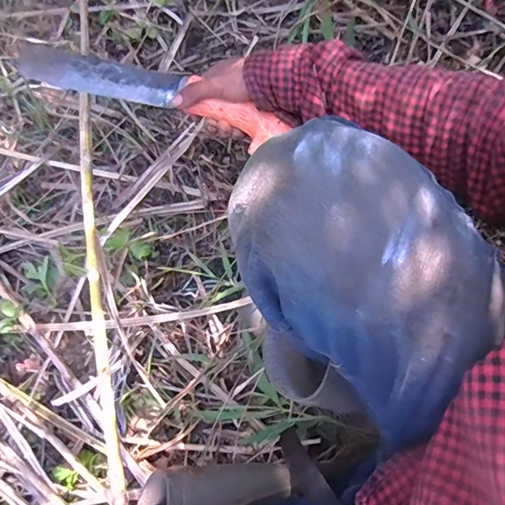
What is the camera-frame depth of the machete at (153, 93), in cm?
50.4
